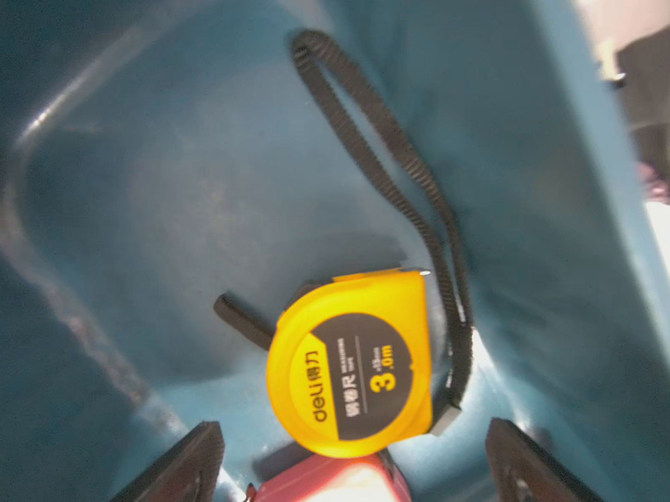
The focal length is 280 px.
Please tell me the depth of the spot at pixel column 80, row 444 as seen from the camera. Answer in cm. That's 9.1 centimeters.
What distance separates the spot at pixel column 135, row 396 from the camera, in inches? The camera is 4.5 inches from the spot at pixel column 135, row 396.
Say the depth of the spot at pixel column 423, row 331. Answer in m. It's about 0.097 meters away.
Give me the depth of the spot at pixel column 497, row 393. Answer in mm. 125 millimeters or so.
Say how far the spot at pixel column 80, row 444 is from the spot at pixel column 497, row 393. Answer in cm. Just about 16.2 centimeters.
